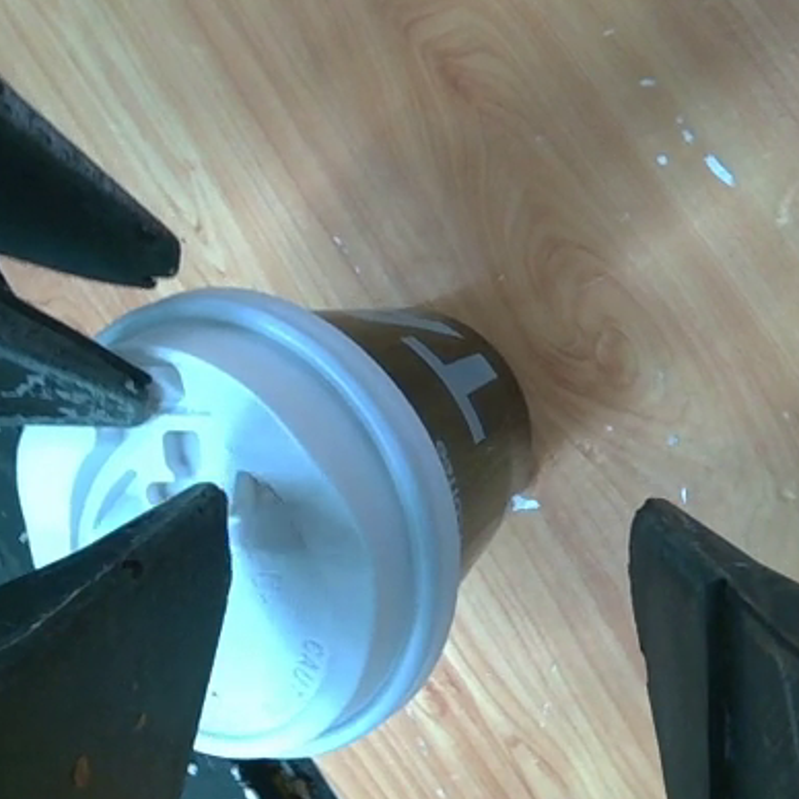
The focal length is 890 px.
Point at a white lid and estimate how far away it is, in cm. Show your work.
Pixel: (287, 425)
Endpoints: (159, 410), (409, 695)
Span in the image = √((409 - 159)² + (695 - 410)²) = 379 px
Real span ≈ 6.4 cm
Distance from the camera = focal length × real span / span in the image = 890 × 6.4 / 379 = 15.0 cm
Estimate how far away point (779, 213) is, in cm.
20.0
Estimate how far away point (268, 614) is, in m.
0.148
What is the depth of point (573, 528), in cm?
23.8
